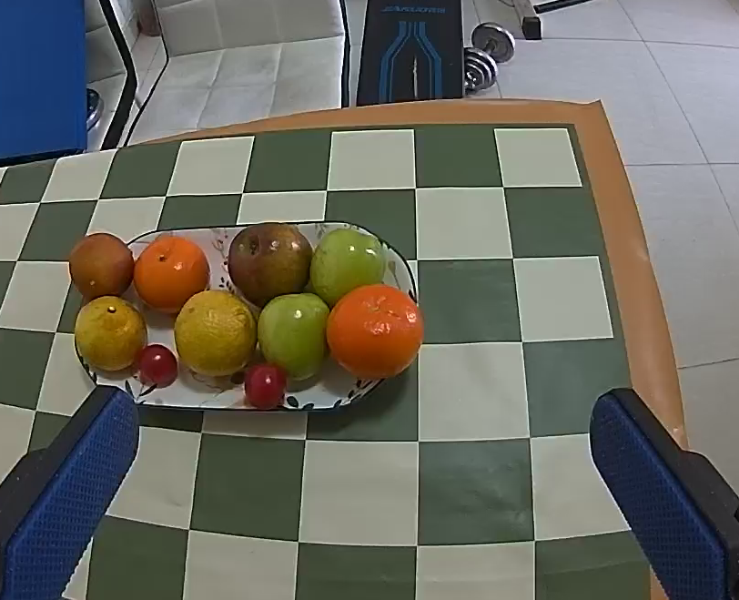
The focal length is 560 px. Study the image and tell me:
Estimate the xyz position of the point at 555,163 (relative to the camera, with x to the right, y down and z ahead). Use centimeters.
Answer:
(17.4, -12.4, 49.1)

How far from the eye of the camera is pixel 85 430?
0.09m

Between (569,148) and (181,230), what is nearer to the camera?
(181,230)

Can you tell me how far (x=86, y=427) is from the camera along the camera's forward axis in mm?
96

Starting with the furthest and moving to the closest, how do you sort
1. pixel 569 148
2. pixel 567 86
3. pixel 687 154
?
pixel 567 86 > pixel 687 154 > pixel 569 148

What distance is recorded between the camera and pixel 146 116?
1.00m

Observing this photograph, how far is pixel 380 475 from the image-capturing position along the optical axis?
0.38 m

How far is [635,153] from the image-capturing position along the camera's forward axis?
1.39m

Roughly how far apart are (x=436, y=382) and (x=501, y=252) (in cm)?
12.5

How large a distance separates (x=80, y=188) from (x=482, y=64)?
1241mm

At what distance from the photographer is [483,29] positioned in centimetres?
152.8

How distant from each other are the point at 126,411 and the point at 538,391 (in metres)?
0.34

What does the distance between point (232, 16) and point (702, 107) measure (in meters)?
1.41

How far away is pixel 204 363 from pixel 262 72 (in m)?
0.83

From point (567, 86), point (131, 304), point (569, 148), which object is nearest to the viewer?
point (131, 304)

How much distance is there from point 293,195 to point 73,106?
709mm

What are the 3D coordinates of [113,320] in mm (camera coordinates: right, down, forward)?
(-186, 18, 379)

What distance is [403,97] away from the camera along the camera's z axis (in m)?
1.40

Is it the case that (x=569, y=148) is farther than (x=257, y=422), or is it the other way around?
(x=569, y=148)

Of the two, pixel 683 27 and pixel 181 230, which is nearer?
pixel 181 230

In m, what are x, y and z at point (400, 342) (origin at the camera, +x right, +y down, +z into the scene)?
(0.020, 0.027, 0.353)

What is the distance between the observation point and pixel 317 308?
38.1 cm

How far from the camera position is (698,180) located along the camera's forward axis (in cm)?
133.4
